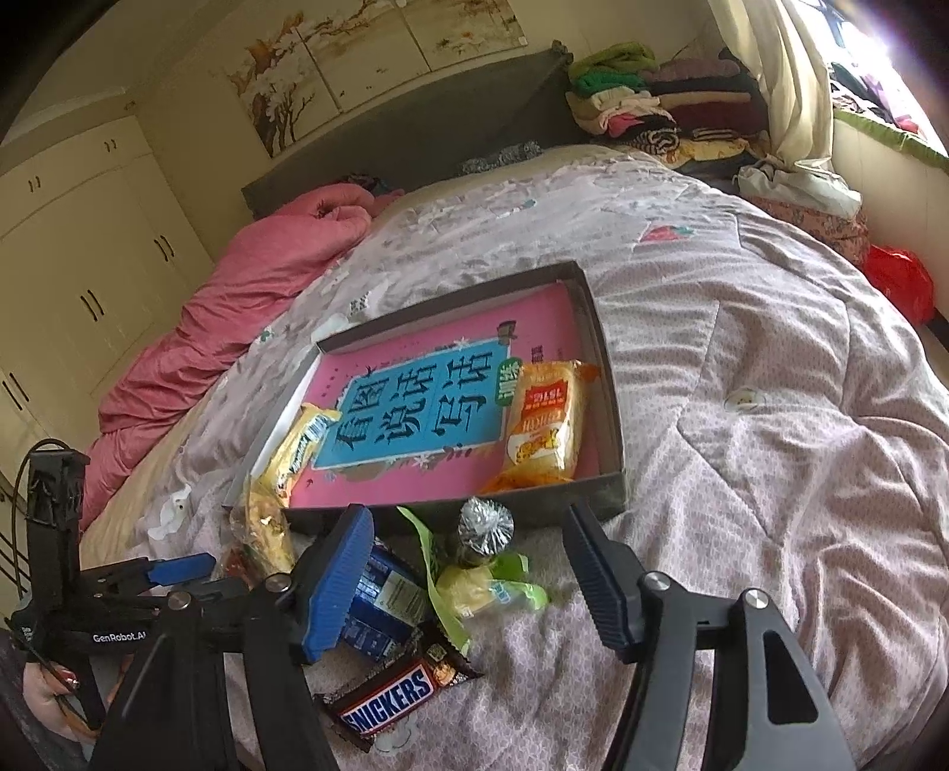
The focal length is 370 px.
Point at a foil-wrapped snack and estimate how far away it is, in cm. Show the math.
Pixel: (486, 525)
Edge pixels: (457, 528), (511, 539)
Span in pixels = sqrt((511 - 457)^2 + (539 - 528)^2) = 55 px
Actual span ≈ 2.4 cm
Depth = focal length * actual span / span in pixels = 370 * 2.4 / 55 = 16.1 cm
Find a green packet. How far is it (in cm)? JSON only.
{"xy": [509, 569], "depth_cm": 16.6}
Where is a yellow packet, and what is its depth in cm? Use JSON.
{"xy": [545, 421], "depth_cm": 18.2}
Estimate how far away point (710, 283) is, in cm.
23.7
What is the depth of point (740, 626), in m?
0.054
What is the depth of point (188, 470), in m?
0.383
